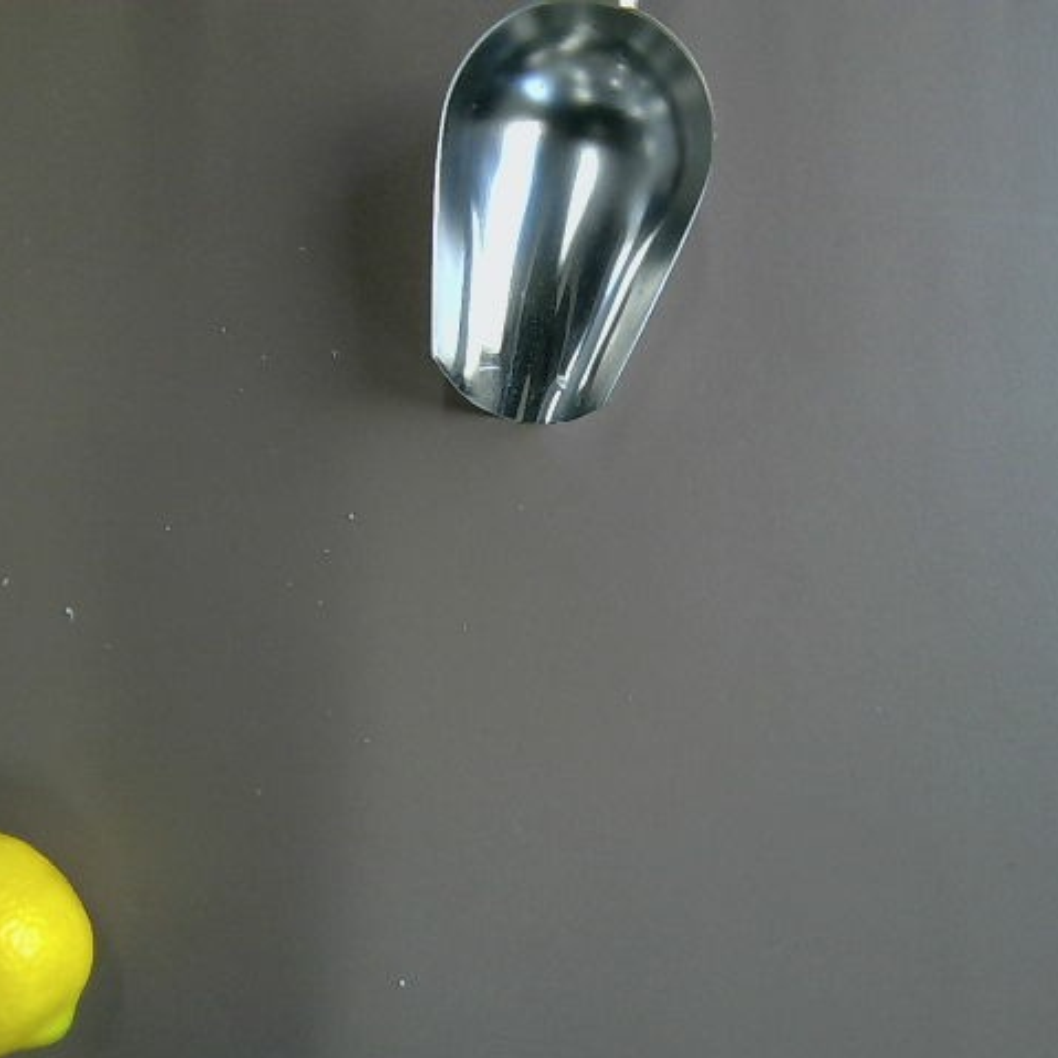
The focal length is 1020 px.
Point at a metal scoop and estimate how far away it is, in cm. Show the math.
Position in the image: (575, 120)
Opposite edges: (435, 198), (690, 225)
Span in the image = √((690 − 435)² + (225 − 198)²) = 256 px
True span ≈ 9.2 cm
Distance = focal length × true span ÷ span in the image = 1020 × 9.2 ÷ 256 = 36.7 cm
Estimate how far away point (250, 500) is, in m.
0.39
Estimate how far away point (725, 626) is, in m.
0.40
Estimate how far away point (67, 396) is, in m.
0.39
